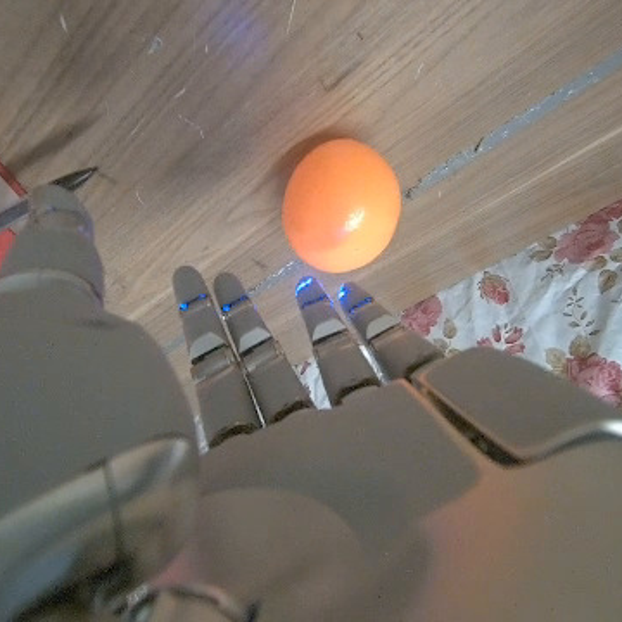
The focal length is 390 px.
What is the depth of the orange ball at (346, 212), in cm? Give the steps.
Real size ~ 7.0 cm
Opposite edges: (298, 164), (382, 248)
Size in the image = sqrt((382 - 298)**2 + (248 - 164)**2) = 119 px
Depth = focal length * real size / size in the image = 390 * 7.0 / 119 = 22.9 cm
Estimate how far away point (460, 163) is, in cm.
31.0
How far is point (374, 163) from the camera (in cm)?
22.4
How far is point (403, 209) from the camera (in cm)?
34.4
